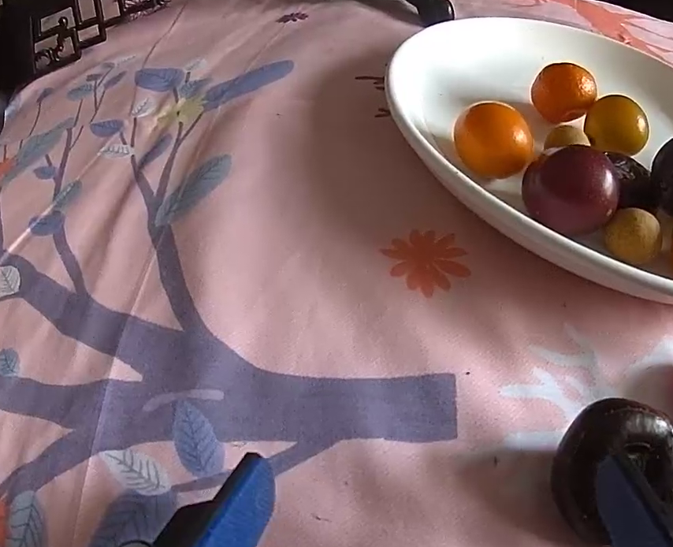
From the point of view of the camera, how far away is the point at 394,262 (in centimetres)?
19.0

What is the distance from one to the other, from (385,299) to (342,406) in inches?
1.78

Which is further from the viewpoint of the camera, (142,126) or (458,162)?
(142,126)

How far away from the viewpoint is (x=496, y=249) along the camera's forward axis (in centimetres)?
19.2

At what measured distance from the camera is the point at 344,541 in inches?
4.94

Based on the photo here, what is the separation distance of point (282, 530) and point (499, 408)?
0.081 metres

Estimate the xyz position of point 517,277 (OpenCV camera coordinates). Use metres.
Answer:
(0.072, 0.001, 0.184)

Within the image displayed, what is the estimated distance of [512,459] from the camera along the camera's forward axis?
13.8 cm

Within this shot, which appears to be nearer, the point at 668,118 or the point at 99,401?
the point at 99,401

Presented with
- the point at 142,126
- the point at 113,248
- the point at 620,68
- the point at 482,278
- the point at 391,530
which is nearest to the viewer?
the point at 391,530

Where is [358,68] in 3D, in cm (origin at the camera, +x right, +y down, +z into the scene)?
(0.9, -13.5, 30.0)

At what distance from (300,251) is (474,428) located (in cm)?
9.5

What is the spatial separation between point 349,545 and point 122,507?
0.074 meters

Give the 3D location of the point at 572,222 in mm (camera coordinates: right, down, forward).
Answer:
(91, -22, 173)

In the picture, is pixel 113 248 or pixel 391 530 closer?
pixel 391 530

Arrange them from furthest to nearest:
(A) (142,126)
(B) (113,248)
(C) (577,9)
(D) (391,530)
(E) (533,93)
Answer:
(C) (577,9), (A) (142,126), (E) (533,93), (B) (113,248), (D) (391,530)

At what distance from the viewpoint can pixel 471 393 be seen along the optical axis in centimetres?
15.3

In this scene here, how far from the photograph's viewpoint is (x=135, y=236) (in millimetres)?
208

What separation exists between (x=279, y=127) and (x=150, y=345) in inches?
5.11

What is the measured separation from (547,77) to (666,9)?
2479 mm

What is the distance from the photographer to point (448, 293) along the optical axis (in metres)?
0.180

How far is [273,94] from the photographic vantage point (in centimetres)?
26.3

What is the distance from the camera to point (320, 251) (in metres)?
0.193
